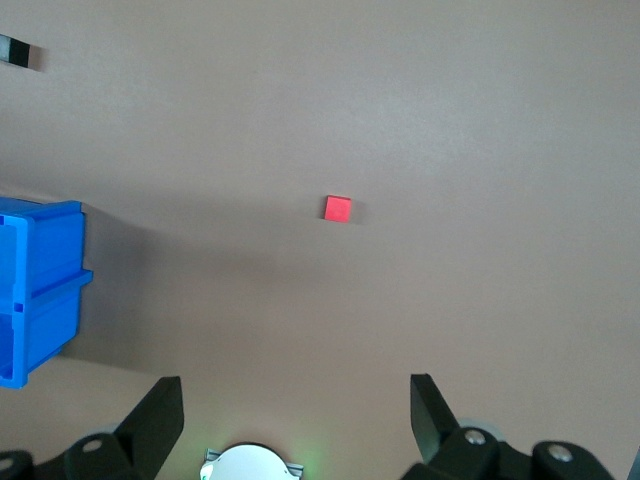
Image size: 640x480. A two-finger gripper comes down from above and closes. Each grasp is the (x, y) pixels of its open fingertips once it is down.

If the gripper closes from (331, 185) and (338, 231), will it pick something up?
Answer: Yes

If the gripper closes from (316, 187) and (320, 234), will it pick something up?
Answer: No

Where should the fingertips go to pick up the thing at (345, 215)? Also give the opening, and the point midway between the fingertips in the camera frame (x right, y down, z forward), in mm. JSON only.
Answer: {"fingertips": [[320, 206], [355, 210]], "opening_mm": 56, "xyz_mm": [24, -52, 613]}

